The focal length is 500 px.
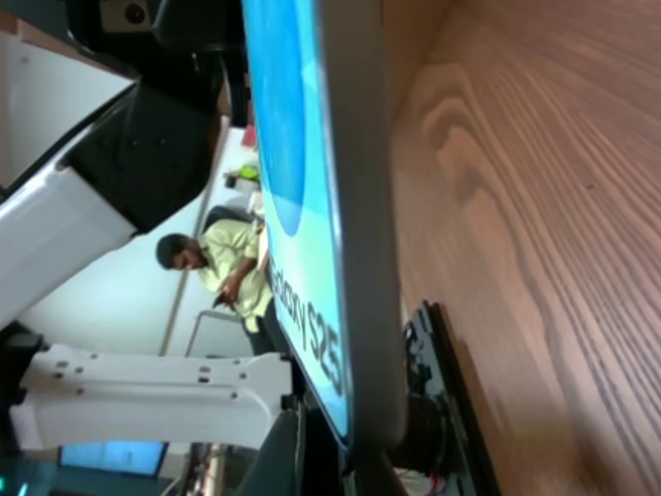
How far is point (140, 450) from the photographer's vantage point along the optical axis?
1.636 metres

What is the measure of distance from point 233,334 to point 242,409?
110.38 inches

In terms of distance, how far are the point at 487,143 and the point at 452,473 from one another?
1.063ft

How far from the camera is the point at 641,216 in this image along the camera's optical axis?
322mm

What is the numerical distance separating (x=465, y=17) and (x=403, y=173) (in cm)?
21.9

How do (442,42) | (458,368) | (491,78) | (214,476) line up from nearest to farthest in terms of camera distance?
(458,368) → (491,78) → (442,42) → (214,476)

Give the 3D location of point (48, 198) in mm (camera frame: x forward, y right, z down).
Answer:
(261, -150, -26)

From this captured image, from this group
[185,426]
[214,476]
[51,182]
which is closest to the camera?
[51,182]

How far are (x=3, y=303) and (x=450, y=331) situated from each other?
1.259 ft

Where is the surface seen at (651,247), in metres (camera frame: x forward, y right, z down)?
(0.311, 0.201, 0.000)

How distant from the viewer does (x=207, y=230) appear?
2551mm

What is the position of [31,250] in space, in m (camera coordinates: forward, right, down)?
(0.277, -0.169, 0.001)

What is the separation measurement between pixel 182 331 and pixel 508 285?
9.870ft

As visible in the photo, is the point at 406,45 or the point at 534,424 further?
the point at 406,45

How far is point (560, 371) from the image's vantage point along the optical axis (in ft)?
1.160

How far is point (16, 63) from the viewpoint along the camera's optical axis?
2319 mm

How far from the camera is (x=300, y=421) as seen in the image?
85mm

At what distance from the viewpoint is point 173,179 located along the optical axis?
0.841ft

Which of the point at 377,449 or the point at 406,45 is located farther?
the point at 406,45

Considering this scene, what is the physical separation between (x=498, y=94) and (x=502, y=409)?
32.1 cm

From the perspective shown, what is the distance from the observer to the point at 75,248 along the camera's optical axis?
0.278 metres

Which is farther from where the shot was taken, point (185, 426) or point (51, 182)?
point (185, 426)

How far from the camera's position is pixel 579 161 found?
388 mm
